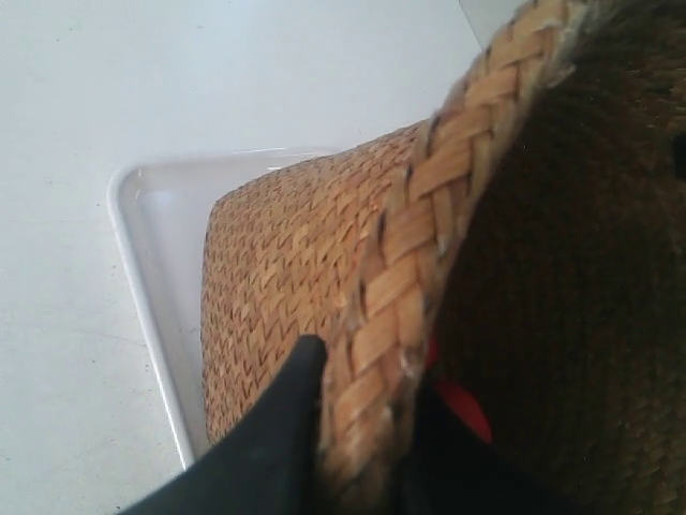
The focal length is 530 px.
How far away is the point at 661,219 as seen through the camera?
17.3cm

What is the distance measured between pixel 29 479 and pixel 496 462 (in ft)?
0.867

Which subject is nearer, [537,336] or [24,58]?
[537,336]

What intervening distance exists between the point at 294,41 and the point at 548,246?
35.9 centimetres

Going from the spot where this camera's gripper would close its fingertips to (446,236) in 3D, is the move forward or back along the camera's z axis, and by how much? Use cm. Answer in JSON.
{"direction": "back", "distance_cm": 4.9}

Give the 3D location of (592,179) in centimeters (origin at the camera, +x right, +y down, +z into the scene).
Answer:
(8.4, -1.8, 17.7)

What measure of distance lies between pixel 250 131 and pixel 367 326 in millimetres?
360

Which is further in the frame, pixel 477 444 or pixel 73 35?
pixel 73 35

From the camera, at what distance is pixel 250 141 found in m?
0.407

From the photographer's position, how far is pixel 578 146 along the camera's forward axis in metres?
0.173

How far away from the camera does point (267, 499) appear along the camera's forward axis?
61mm

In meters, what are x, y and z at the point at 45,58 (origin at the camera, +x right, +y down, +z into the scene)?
(-0.191, -0.113, 0.345)

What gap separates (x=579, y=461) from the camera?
178 mm

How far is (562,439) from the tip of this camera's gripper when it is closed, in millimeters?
103

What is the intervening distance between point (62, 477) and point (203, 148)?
0.720 ft

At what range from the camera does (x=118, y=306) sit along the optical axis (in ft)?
1.013

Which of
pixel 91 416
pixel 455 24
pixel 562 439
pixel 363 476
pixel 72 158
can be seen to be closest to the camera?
pixel 363 476

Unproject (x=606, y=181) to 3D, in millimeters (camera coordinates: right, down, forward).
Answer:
(88, -17, 176)

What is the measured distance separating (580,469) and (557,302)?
0.181 ft

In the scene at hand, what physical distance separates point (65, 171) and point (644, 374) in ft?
1.038

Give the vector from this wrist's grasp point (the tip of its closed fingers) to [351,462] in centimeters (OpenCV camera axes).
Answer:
(0.0, -0.3, -5.3)

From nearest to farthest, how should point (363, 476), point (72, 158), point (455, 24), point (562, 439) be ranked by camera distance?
point (363, 476) < point (562, 439) < point (72, 158) < point (455, 24)

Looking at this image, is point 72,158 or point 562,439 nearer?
point 562,439

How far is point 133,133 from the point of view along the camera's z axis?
0.356 meters

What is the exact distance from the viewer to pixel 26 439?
0.852ft

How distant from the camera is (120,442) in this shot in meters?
0.282

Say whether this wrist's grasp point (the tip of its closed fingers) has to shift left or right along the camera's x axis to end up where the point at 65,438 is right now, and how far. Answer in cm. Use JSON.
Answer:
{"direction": "left", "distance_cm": 14.1}
